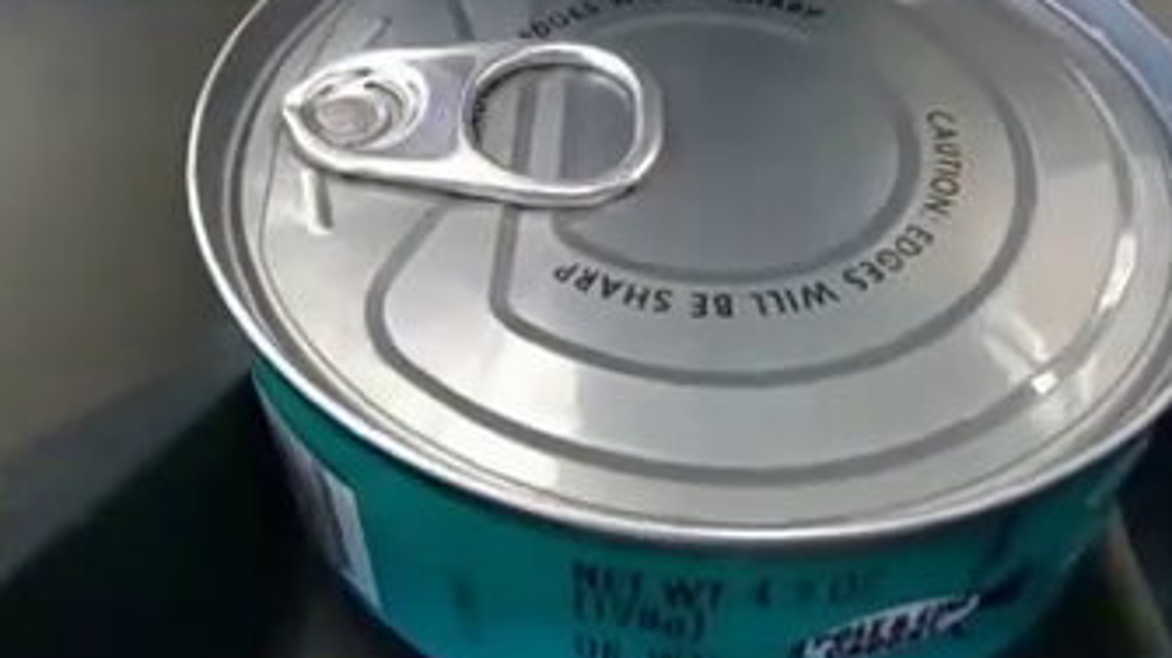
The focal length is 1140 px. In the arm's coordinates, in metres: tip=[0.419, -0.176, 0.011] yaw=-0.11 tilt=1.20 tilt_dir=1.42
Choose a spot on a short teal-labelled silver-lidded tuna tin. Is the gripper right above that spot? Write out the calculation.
Short teal-labelled silver-lidded tuna tin: pixel (725, 285)
Going straight down, the gripper lands at: (702, 373)
Gap right in the image ~ -0.004 m
Gap up in the image ~ -0.013 m, ignoring height (the point only appears above the landing spot because of the viewpoint)
Image right, in the arm's axes = (cos(yaw), sin(yaw)) = (cos(-0.11), sin(-0.11)) = (0.994, -0.110)
Image up, in the arm's axes = (-sin(yaw), cos(yaw)) = (0.110, 0.994)
Move = gap right * image right + gap up * image up = -0.004 * (0.994, -0.110) + (-0.013) * (0.110, 0.994) = (-0.005, -0.012) m
New position = tip + move = (0.419, -0.176) + (-0.005, -0.012) = (0.414, -0.188) m
Distance to move = sqrt((-0.005)**2 + (-0.012)**2) = 0.013 m
Lined up (within 0.02 m)? 0.013 < 0.02, so yes
